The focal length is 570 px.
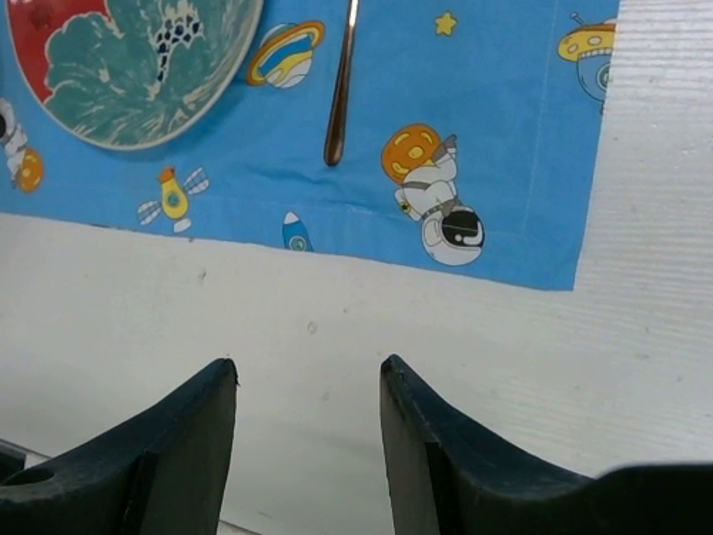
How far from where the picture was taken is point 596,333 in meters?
0.303

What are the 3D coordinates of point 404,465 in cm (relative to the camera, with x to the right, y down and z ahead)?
(0.9, 3.8, 10.6)

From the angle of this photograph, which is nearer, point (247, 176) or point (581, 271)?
point (581, 271)

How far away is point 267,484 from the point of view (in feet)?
1.275

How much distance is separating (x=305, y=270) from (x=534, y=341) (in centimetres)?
14.4

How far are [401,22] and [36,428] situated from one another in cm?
44.0

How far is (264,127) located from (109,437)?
0.290 m

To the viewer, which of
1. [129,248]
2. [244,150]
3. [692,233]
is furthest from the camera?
[129,248]

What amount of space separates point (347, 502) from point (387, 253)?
0.169 m

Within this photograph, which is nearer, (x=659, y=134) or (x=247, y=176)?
(x=659, y=134)

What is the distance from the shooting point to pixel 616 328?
30.0 cm

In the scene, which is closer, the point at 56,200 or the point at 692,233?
the point at 692,233

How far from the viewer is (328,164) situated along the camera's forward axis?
1.127 ft

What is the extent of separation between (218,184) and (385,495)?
0.231 metres

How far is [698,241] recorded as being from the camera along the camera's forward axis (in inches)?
11.14

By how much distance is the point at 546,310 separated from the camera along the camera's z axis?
311 millimetres

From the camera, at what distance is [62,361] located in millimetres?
451

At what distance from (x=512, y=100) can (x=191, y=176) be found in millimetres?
209

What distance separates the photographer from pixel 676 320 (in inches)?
11.40

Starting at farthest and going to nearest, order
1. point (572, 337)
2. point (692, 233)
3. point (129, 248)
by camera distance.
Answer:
point (129, 248) > point (572, 337) > point (692, 233)

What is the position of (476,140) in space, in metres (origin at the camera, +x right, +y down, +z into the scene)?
(0.065, -0.068, 0.312)

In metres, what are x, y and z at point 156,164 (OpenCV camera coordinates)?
(-0.141, -0.072, 0.393)

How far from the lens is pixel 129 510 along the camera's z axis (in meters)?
0.069
